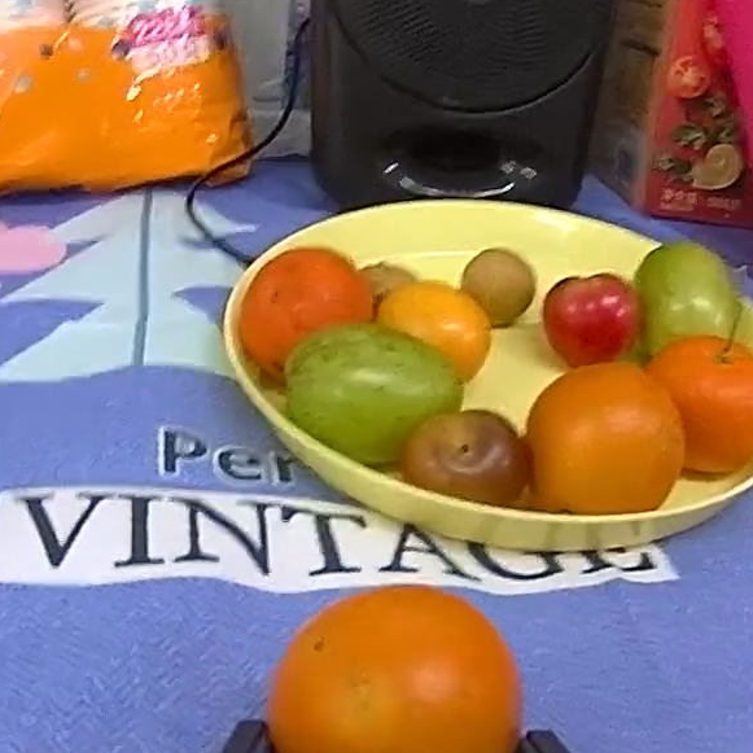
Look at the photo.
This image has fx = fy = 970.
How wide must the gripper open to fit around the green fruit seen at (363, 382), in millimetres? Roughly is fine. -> 40
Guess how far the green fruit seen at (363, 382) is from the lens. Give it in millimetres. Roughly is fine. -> 246
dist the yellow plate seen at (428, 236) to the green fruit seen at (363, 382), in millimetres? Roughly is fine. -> 139
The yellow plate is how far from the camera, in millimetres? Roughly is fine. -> 362
